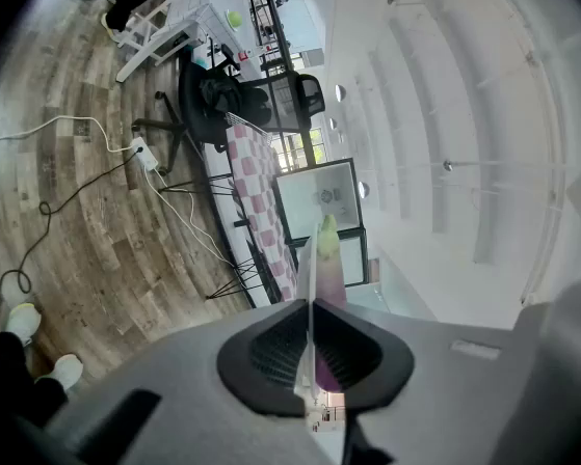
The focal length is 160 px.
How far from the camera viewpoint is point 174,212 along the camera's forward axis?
102.7 cm

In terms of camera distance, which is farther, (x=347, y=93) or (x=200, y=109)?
(x=347, y=93)

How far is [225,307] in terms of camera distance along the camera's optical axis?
135.7cm

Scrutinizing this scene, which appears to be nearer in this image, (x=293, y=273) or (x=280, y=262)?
(x=280, y=262)

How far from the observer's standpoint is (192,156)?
4.018 ft

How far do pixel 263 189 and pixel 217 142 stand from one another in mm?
465

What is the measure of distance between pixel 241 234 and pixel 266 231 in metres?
1.02

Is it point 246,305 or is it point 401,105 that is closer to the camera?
point 246,305

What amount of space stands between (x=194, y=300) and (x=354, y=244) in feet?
4.00

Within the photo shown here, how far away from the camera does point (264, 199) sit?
76.5cm

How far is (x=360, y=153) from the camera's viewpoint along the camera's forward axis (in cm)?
469.0

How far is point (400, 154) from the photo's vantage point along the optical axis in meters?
3.43

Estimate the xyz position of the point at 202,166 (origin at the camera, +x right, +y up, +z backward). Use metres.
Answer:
(-0.827, 0.603, -1.296)

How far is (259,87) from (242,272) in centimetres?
169.7

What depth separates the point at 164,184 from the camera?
945mm

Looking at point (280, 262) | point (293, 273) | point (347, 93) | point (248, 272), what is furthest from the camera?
point (347, 93)

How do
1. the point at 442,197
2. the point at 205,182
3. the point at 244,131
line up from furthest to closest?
the point at 442,197 → the point at 205,182 → the point at 244,131

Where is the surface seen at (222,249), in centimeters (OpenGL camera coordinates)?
(-67.3, -17.3, -150.9)

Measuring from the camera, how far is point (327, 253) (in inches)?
5.18

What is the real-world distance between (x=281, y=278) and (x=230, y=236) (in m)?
0.89

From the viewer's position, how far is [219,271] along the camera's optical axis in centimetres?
141.1

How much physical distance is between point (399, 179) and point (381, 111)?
2.09 meters

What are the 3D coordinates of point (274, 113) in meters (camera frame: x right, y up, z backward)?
(-0.131, 0.897, -1.008)
